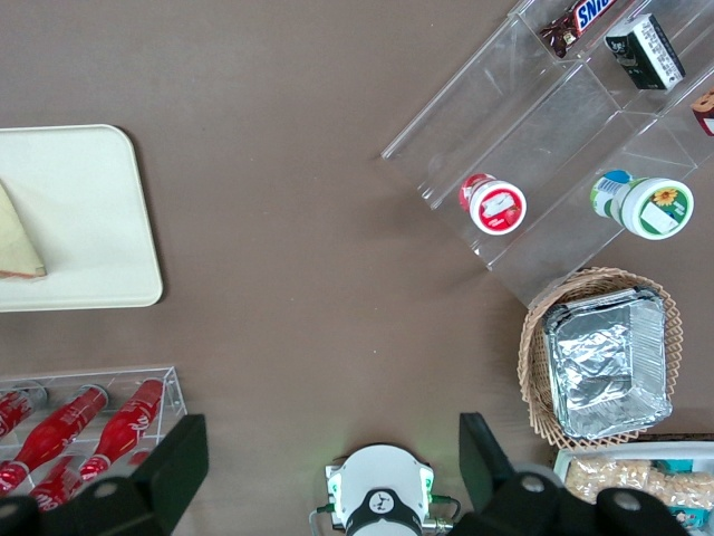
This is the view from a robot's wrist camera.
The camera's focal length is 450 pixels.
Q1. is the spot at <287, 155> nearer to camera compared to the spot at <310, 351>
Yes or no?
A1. yes

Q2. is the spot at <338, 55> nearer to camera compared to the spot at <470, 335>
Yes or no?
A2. yes

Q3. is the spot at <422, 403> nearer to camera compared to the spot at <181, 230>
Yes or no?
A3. no

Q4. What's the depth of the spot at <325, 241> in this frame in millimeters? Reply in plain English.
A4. The depth is 627 mm.

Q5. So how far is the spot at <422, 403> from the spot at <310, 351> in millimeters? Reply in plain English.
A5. Looks like 203 mm.

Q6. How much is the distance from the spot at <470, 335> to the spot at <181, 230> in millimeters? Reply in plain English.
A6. About 451 mm apart.

